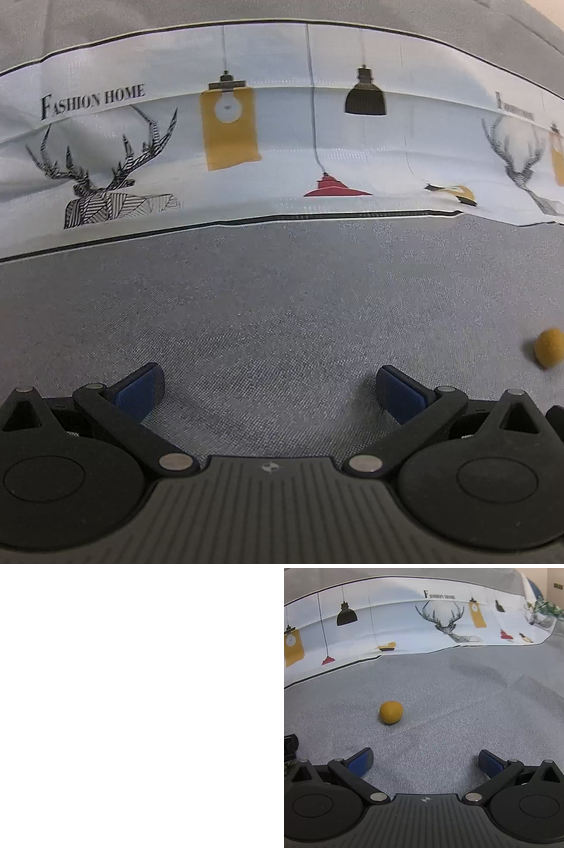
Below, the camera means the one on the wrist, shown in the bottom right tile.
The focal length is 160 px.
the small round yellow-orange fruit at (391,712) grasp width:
28 mm
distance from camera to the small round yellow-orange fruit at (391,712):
176 mm
